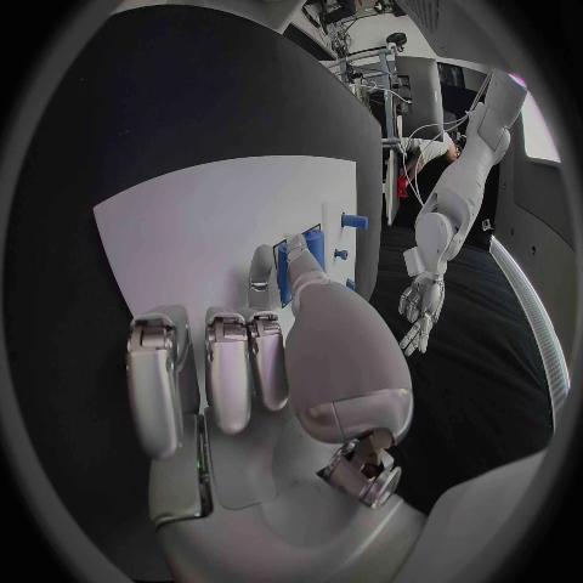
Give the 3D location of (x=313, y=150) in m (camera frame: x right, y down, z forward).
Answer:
(0.035, -0.147, 0.182)

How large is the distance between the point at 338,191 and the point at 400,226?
8.185 ft

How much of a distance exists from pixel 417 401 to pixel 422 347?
0.59 m

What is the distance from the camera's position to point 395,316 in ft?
3.46

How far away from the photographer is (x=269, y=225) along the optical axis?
0.485 feet

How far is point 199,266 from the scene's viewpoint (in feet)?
0.35

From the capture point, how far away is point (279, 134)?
13.6cm

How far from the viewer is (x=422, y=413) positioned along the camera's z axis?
1.808 feet

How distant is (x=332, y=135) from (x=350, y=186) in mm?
93

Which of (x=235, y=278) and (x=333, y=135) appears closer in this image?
(x=235, y=278)

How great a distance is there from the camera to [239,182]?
0.12 metres

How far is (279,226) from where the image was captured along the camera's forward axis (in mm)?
159

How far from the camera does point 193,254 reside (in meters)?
0.10

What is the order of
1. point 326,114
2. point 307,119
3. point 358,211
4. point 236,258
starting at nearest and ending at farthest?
point 236,258
point 307,119
point 326,114
point 358,211

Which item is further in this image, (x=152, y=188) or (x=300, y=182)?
(x=300, y=182)

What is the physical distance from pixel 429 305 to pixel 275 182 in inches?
14.88

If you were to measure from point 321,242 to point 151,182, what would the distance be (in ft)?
0.51

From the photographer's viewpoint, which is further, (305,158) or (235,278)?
(305,158)

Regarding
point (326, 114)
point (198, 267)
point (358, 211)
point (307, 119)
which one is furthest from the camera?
point (358, 211)

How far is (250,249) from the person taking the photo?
0.14 metres

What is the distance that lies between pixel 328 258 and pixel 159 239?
217 mm

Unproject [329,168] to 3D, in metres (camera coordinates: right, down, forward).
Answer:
(0.063, -0.146, 0.213)

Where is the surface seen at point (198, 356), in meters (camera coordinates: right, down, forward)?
(-0.070, 0.041, 0.115)
